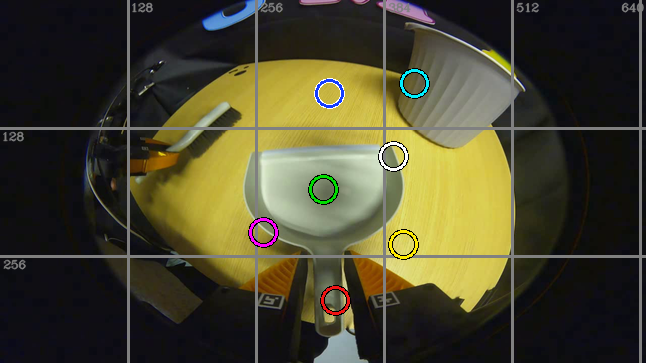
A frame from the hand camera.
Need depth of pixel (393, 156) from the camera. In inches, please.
6.8

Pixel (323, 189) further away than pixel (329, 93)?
No

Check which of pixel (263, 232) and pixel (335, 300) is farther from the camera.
pixel (263, 232)

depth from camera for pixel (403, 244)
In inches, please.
7.4

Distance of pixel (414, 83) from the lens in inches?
7.2

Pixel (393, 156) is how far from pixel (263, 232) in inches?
7.8

